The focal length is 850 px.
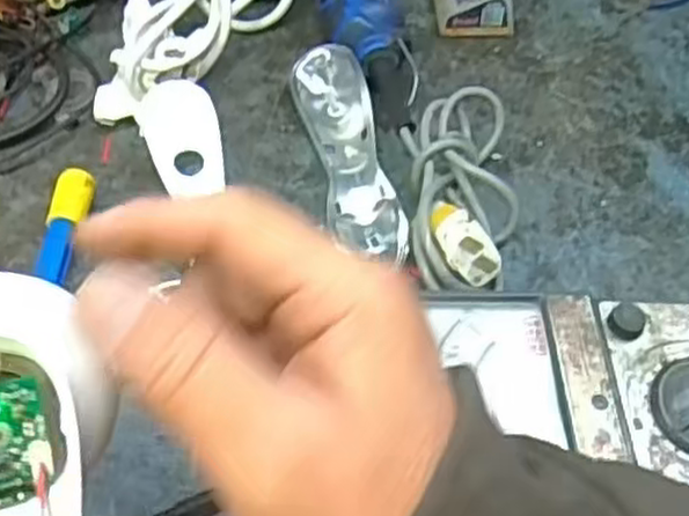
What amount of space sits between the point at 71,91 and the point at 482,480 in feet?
1.327

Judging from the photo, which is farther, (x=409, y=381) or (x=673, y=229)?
(x=673, y=229)

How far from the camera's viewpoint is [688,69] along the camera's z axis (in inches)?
21.72

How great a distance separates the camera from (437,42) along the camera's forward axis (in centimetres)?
56.4

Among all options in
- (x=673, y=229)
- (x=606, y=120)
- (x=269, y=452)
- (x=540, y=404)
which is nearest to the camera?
(x=269, y=452)

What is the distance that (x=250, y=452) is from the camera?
0.631ft

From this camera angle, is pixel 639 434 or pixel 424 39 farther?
pixel 424 39

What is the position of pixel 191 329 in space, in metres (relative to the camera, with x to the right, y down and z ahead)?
(-0.036, 0.017, 0.199)

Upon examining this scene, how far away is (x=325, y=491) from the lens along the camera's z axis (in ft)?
0.647

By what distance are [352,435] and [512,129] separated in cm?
35.0

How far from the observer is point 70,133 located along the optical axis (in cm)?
50.6

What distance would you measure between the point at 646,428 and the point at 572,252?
5.05 inches

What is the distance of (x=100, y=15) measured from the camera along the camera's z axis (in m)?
0.564

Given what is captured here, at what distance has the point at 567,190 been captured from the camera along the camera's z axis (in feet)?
1.597

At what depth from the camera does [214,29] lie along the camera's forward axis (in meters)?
0.505

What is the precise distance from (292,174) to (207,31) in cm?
10.0

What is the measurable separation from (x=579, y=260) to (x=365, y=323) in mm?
267

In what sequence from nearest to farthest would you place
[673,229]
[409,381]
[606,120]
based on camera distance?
[409,381], [673,229], [606,120]

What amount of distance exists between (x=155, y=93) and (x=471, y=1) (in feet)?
0.696

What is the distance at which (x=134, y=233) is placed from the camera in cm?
23.0

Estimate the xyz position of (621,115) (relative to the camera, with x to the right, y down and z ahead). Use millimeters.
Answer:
(170, -88, 526)

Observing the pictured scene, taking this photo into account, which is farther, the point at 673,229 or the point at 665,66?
the point at 665,66

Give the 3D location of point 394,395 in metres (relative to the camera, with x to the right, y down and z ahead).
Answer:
(0.012, 0.034, 0.212)
